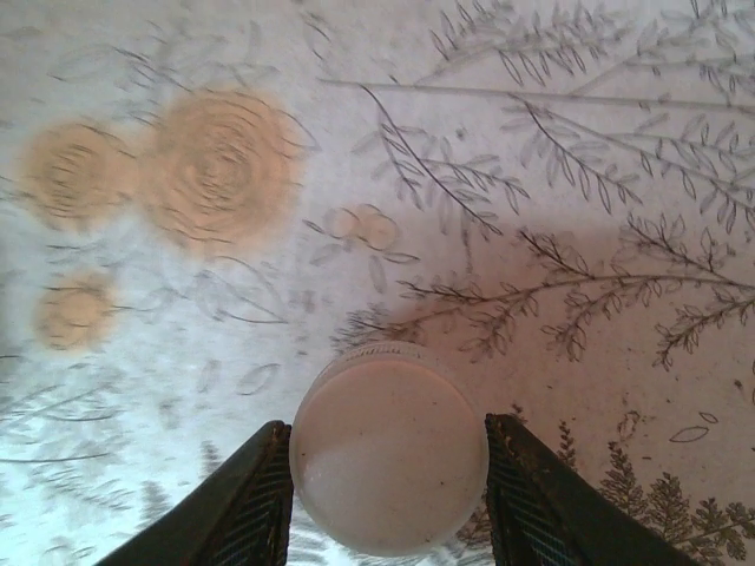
1. The white cap at <389, 465> width? Use centimeters. Reply in plain English.
I'd put it at 3.7 cm.
